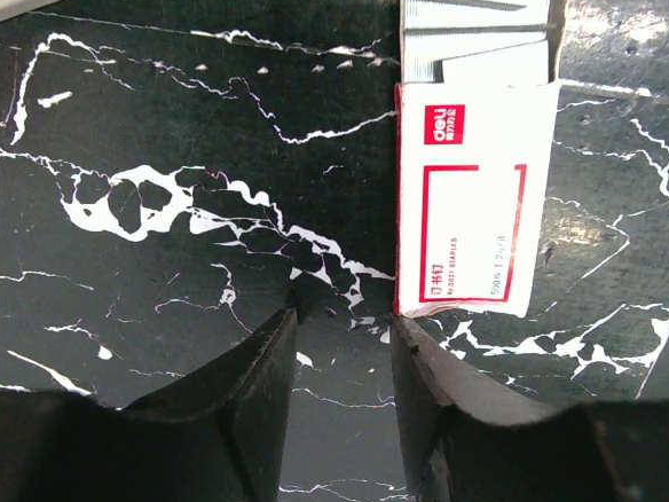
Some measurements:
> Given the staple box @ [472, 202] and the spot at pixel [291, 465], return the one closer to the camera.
The staple box @ [472, 202].
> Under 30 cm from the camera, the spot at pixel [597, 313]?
Yes.
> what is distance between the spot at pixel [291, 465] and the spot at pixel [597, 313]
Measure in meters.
0.132 m.
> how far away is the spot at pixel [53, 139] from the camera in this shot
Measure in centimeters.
13.8 cm.
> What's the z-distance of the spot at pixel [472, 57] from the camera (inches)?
4.4 in.
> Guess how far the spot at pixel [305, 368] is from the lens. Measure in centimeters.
16.3 cm.
